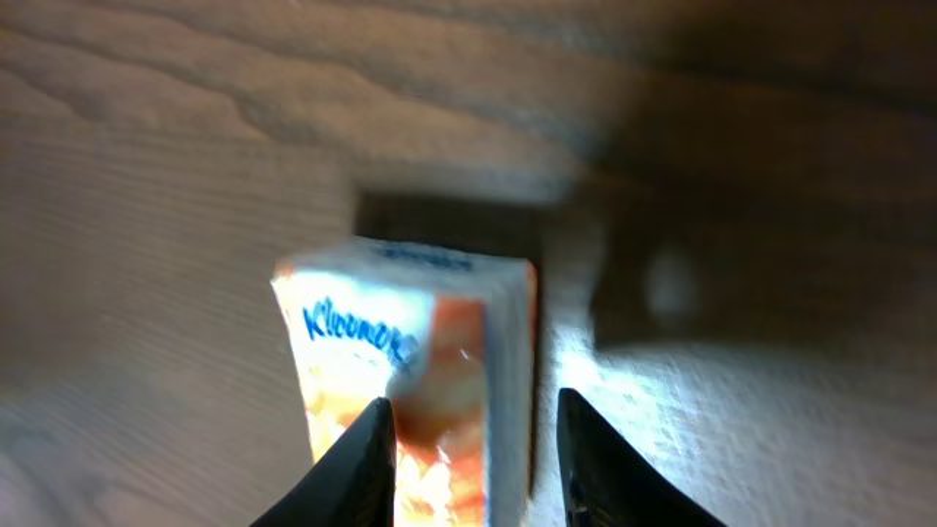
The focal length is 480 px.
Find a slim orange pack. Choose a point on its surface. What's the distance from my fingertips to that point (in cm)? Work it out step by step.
Where the fingertips would meet: at (463, 436), depth ≈ 9.5 cm
Slim orange pack: at (407, 314), depth ≈ 8.9 cm
Ahead = object depth − fingertip depth = 8.9 − 9.5 = -0.6 cm
Right of the fingertips ≈ -1.0 cm
Down from the fingertips ≈ -2.5 cm
Total distance = √(ahead² + right² + down²) = √((-0.6)² + (-1.0)² + (-2.5)²) = 2.8 cm
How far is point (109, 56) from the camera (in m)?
0.14
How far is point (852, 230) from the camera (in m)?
0.08
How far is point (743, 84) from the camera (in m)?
0.08
